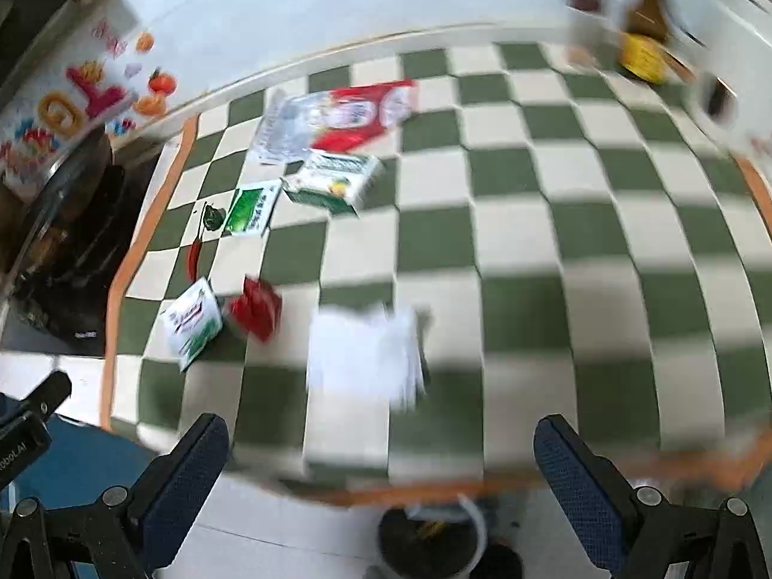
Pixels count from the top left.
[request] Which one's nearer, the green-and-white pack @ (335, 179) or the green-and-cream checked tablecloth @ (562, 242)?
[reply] green-and-cream checked tablecloth
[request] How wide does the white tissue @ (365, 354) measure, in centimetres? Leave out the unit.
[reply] 10.7
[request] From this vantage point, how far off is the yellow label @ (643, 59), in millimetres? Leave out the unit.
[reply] 319
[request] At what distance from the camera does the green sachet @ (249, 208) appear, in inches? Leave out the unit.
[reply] 17.1
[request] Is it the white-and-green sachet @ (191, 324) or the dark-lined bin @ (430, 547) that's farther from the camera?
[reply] dark-lined bin
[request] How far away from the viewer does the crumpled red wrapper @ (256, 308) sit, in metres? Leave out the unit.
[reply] 0.362
